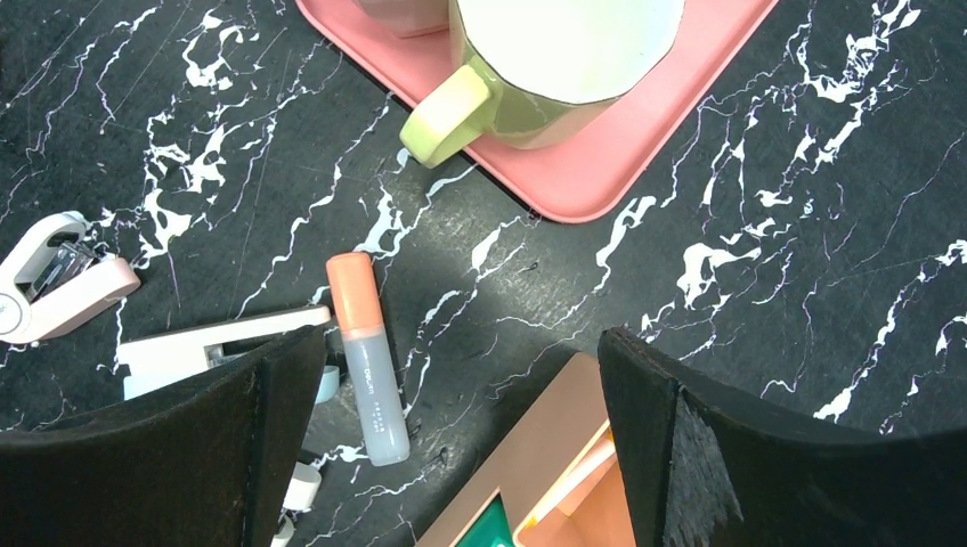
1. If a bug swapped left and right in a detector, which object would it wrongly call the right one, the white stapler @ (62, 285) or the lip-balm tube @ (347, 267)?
the white stapler
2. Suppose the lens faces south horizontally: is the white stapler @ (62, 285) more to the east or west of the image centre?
east
